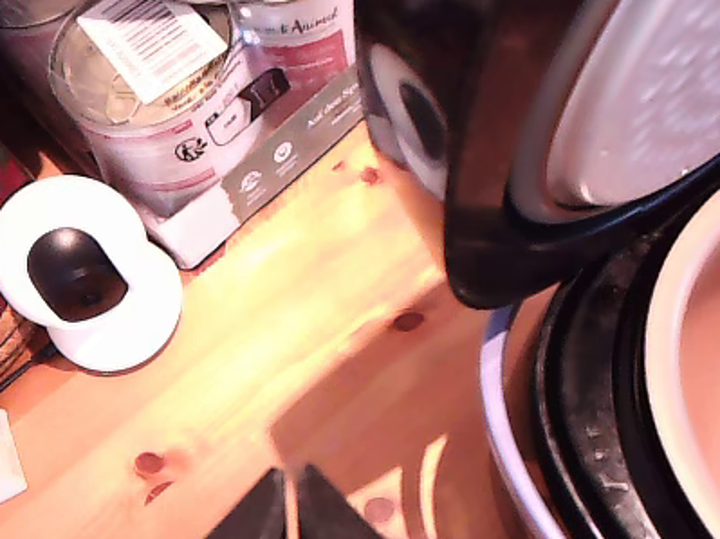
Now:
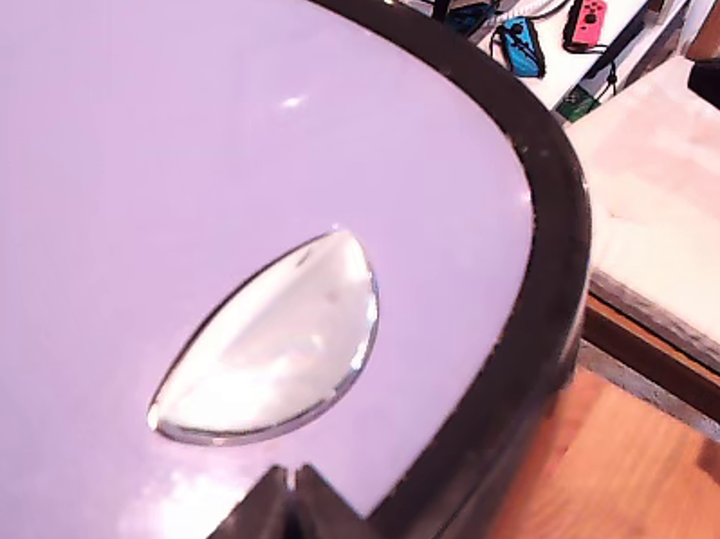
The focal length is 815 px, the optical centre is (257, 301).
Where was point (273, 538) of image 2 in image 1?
on the gripper
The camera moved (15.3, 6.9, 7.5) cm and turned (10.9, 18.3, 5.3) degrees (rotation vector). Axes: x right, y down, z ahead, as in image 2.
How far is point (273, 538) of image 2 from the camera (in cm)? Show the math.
In image 1: it moves with the camera, so can't triangulate
Depth ≈ 10.6 cm
